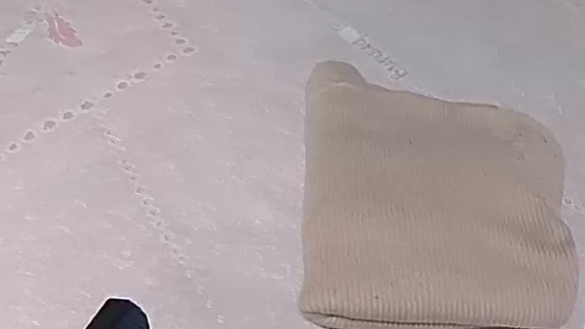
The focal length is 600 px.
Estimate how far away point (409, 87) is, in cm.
63.9
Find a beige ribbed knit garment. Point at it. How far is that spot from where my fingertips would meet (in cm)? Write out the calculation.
Where the fingertips would meet: pixel (366, 300), depth ≈ 13.1 cm
Beige ribbed knit garment: pixel (433, 222), depth ≈ 42.7 cm
Ahead = object depth - fingertip depth = 42.7 - 13.1 = 29.6 cm
Right of the fingertips ≈ 4.8 cm
Down from the fingertips ≈ 2.1 cm
Distance = √(ahead² + right² + down²) = √(29.6² + 4.8² + 2.1²) = 30.1 cm
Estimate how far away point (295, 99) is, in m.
0.612
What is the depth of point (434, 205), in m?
0.440
